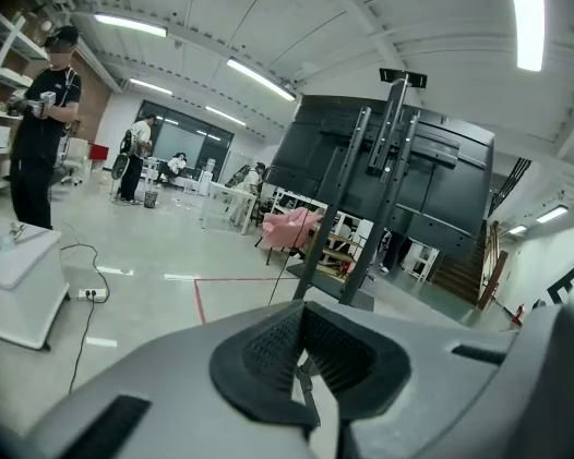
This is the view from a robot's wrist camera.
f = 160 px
Along the viewing direction, how far away is pixel (232, 87) in m?
2.94
Along the viewing direction, how far away is pixel (432, 184) in m?
0.56
Along the viewing direction, how far away is the stand at pixel (387, 197) in m?
0.56
Along the viewing direction, how far away is pixel (285, 217) in m?
2.74
